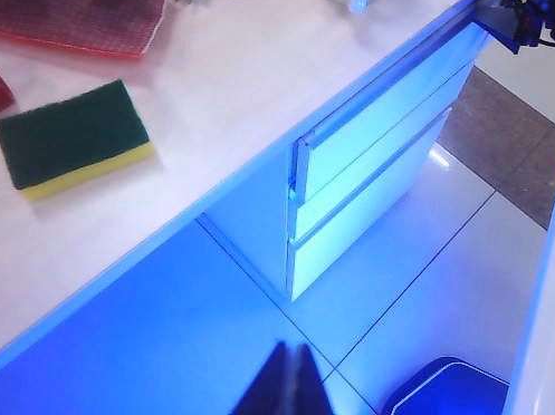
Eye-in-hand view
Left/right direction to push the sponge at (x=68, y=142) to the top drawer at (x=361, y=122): right.
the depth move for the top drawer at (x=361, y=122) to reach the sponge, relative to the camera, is closer
